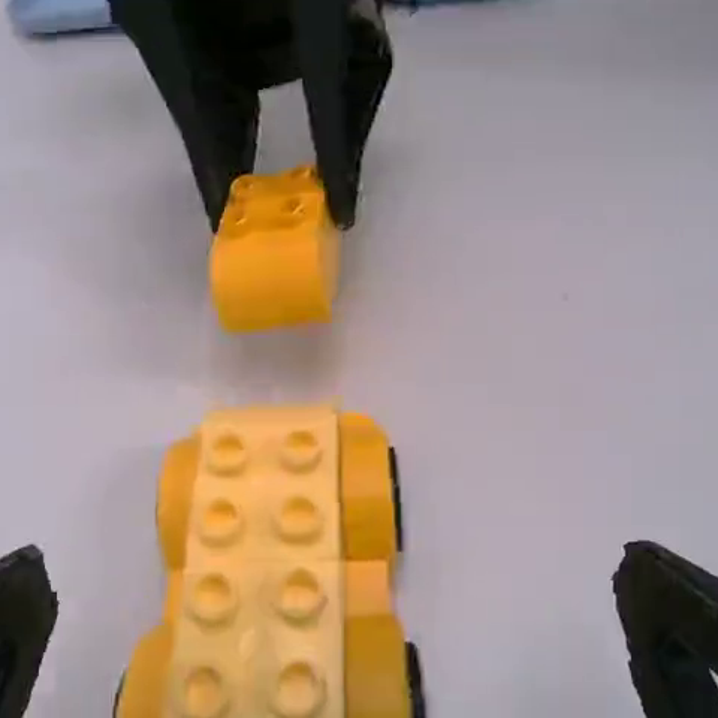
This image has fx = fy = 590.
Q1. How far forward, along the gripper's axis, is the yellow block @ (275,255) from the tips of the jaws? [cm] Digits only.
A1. 8.1

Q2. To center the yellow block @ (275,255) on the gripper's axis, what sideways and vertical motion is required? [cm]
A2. left 1.5, then up 3.1

